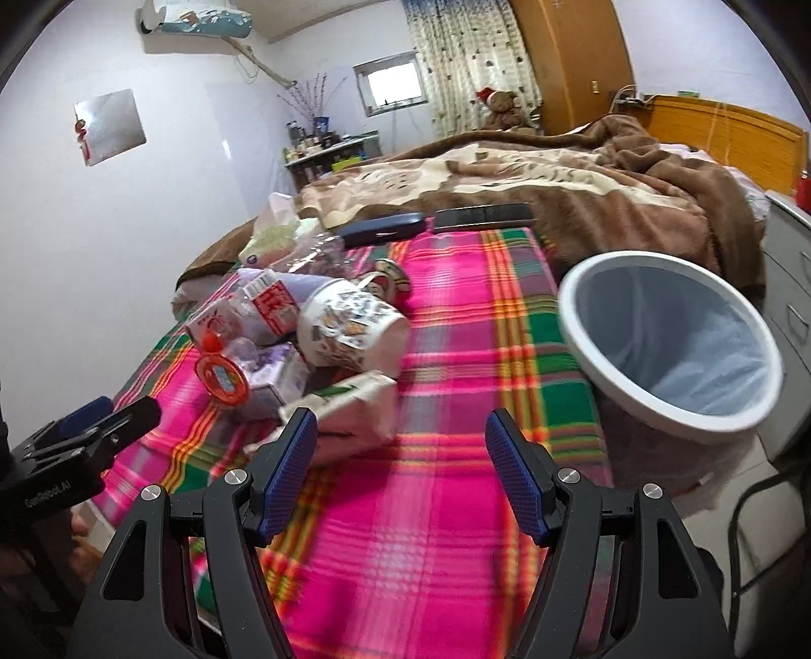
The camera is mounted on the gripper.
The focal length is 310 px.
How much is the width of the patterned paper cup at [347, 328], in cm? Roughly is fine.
The estimated width of the patterned paper cup at [347, 328] is 6 cm.
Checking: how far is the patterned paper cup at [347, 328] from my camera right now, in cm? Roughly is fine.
Relative to the camera, the patterned paper cup at [347, 328] sits at a depth of 22 cm.
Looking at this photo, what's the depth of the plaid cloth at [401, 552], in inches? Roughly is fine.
Relative to the camera, the plaid cloth at [401, 552] sits at a depth of 5 in.
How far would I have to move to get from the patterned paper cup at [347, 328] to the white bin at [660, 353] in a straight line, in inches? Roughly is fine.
The straight-line distance between the patterned paper cup at [347, 328] and the white bin at [660, 353] is 14 in.
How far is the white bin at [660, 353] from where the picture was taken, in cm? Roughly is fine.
From the viewpoint of this photo, the white bin at [660, 353] is 29 cm away.
